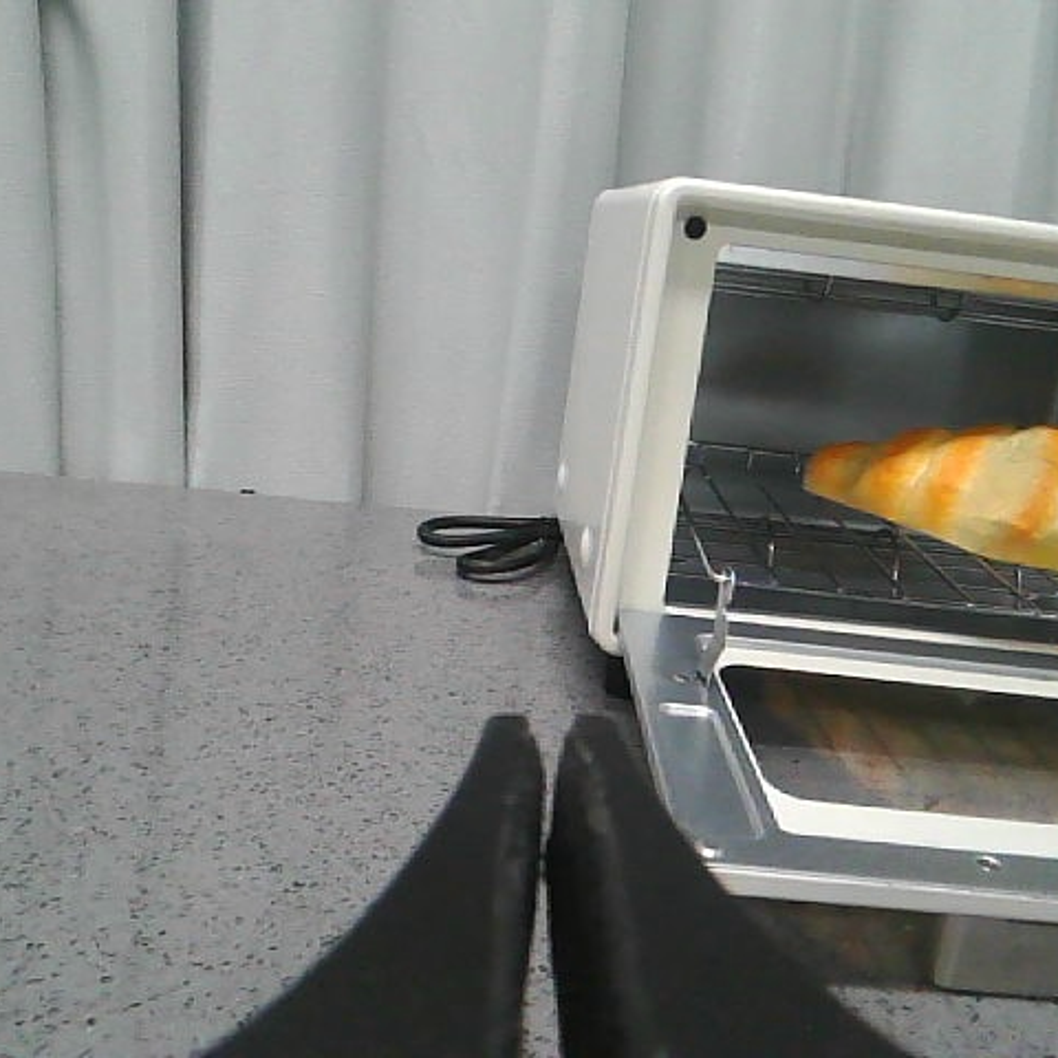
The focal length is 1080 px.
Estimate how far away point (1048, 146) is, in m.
0.681
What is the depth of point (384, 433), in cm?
68.3
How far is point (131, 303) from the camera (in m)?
0.638
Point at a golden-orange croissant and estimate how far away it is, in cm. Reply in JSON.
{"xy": [1030, 497], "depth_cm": 40.6}
